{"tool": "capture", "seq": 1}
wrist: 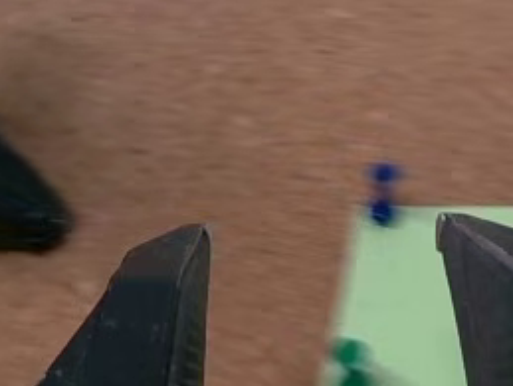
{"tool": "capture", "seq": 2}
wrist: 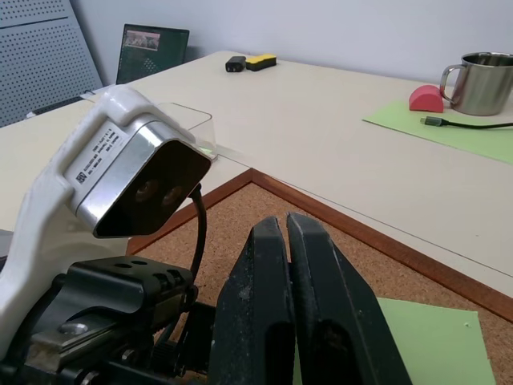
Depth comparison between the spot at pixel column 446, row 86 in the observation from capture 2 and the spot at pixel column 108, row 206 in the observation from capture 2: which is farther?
the spot at pixel column 446, row 86 in the observation from capture 2
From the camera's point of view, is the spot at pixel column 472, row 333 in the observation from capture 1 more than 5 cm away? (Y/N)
Y
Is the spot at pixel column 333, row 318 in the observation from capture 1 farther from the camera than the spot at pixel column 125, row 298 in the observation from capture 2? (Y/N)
Y
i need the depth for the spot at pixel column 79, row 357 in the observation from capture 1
roughly 6.9 cm
